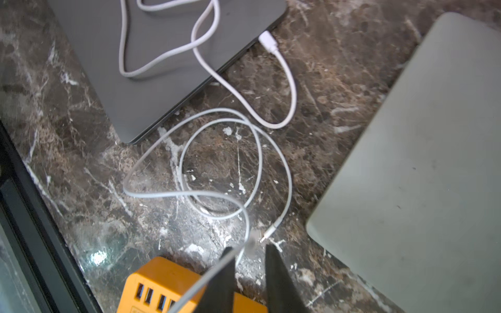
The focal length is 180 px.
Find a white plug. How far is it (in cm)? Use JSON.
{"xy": [267, 39], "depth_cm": 17.2}
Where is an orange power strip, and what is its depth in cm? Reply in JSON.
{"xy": [160, 282], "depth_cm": 14.9}
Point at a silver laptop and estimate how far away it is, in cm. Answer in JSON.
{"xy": [406, 217], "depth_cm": 13.5}
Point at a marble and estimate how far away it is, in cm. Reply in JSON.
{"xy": [348, 42], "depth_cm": 17.0}
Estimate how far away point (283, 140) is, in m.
0.17
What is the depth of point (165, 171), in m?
0.19
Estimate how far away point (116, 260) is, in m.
0.19
